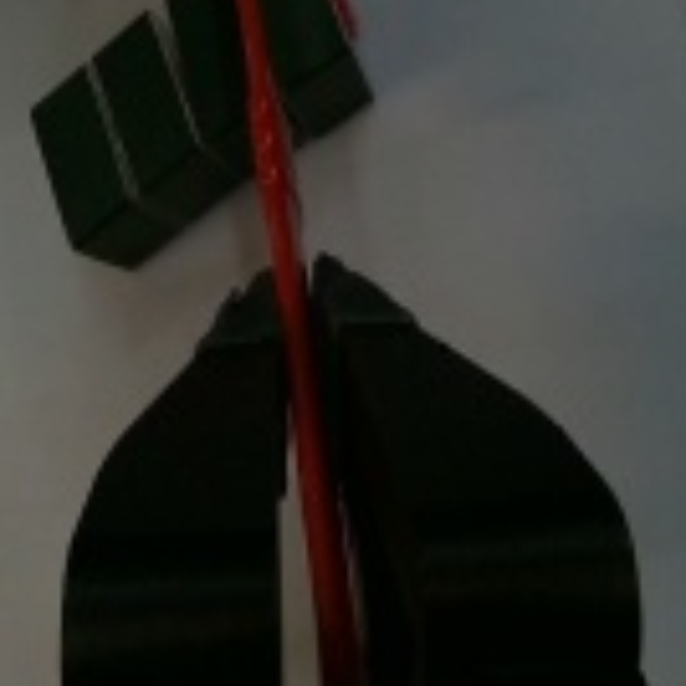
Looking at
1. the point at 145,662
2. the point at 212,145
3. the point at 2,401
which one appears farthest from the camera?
the point at 2,401

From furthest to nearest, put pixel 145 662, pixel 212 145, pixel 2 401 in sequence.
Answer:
pixel 2 401 → pixel 212 145 → pixel 145 662

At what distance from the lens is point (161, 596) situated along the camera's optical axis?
0.239 ft

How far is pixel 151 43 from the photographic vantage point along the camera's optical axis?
0.216 meters

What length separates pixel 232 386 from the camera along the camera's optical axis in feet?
0.327

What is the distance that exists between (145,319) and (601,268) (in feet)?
0.445

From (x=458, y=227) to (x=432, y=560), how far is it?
16.3 centimetres

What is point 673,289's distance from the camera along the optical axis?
0.219 metres

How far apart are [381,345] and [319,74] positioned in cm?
11.7

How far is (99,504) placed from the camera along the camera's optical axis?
0.079 meters

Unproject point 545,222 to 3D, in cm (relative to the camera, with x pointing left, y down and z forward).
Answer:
(-5.6, -2.5, 22.7)

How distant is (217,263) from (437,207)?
69 millimetres

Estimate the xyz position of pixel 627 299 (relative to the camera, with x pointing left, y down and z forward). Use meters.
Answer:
(-0.076, -0.009, 0.222)

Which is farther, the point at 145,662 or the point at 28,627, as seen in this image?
the point at 28,627

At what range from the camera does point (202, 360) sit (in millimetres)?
105

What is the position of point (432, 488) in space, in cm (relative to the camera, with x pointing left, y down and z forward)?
(-0.9, 1.1, 8.2)

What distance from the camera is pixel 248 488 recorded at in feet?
0.271

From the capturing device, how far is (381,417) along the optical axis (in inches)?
3.70

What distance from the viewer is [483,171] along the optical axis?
0.759 feet

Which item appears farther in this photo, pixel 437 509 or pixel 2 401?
pixel 2 401

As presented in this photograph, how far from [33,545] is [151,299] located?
70mm

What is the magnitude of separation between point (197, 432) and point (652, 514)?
161 millimetres

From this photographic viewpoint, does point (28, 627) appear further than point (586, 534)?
Yes
